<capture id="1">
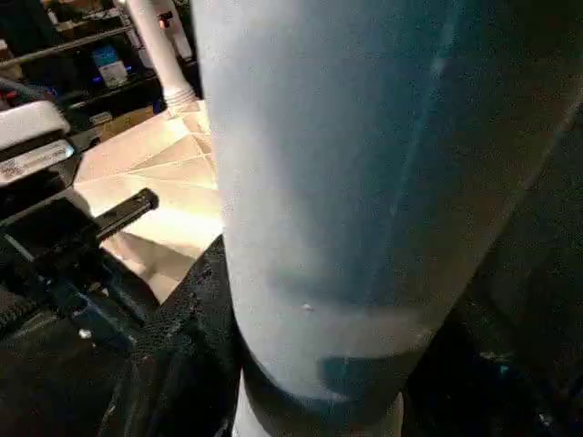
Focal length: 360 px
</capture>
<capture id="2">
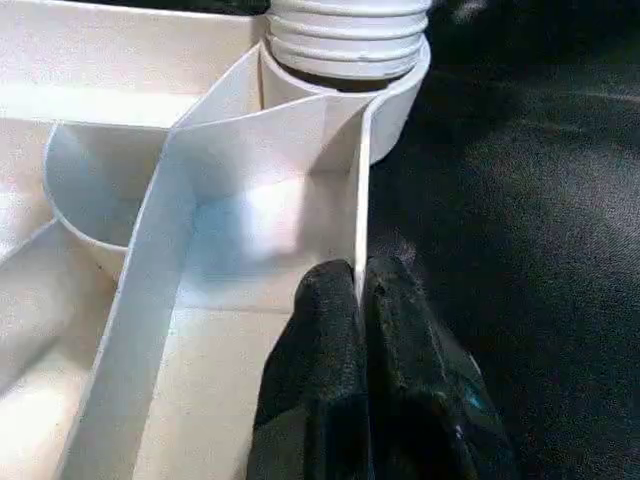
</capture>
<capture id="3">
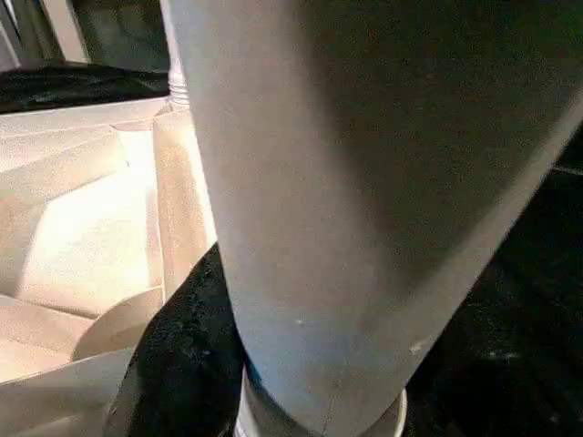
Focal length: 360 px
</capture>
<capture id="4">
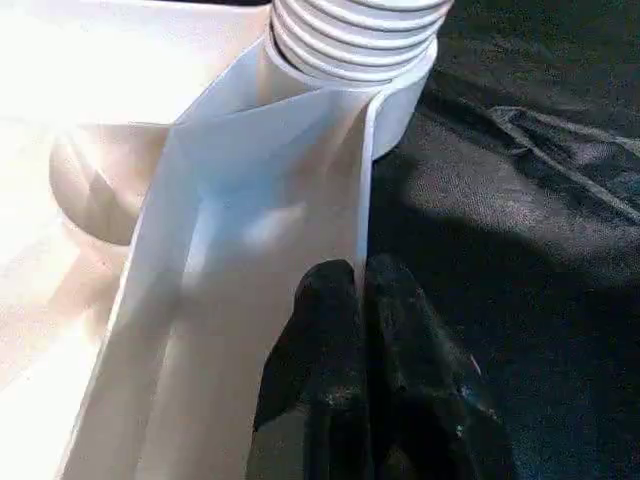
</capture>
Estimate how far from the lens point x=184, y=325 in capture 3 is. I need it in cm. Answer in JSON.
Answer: {"value_cm": 6.4}
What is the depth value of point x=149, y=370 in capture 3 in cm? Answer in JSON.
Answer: {"value_cm": 5.6}
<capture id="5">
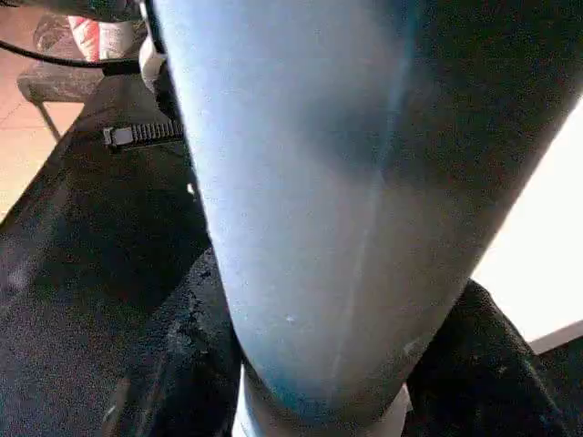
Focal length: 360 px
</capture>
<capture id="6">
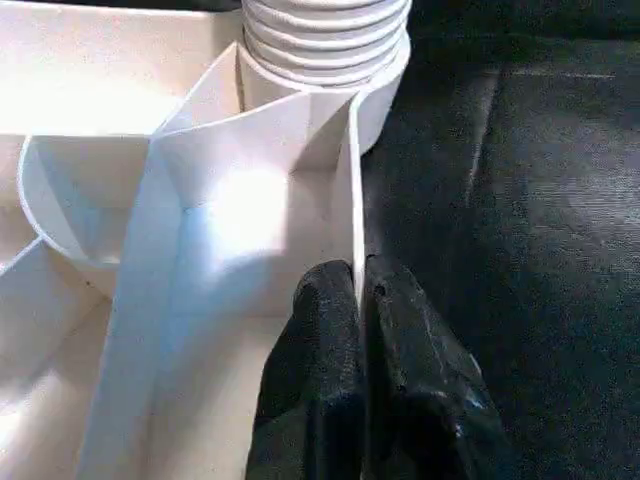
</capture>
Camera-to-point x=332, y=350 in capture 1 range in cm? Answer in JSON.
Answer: {"value_cm": 6.2}
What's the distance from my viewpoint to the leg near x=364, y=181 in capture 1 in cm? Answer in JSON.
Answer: {"value_cm": 4.3}
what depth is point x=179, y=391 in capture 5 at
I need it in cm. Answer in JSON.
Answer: {"value_cm": 6.0}
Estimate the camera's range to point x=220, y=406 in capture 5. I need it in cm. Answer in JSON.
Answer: {"value_cm": 6.7}
